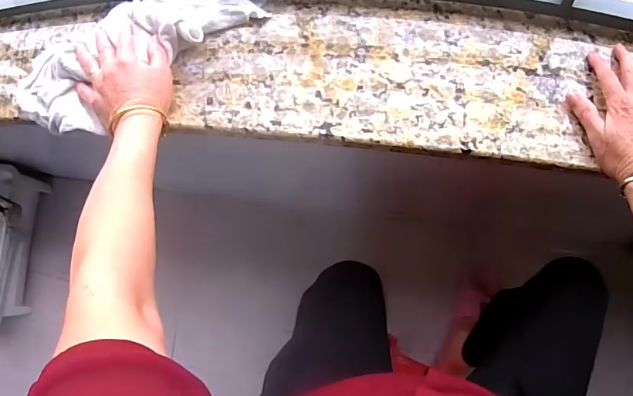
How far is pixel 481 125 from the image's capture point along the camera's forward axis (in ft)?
1.476

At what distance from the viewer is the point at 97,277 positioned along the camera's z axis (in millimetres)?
306

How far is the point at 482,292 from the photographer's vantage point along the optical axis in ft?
3.277

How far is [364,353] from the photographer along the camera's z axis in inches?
25.02

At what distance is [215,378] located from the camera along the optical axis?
109.3cm

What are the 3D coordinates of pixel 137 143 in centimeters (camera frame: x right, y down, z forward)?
(-17.0, -5.2, 43.0)

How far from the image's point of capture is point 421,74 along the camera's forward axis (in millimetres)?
470

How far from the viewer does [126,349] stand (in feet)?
0.817

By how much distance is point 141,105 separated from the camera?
47.4 cm

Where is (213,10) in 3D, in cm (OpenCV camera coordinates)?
(-11.6, -21.4, 50.7)

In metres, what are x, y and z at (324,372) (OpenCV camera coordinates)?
(0.012, 0.226, 0.591)

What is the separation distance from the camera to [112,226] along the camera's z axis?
0.345 metres
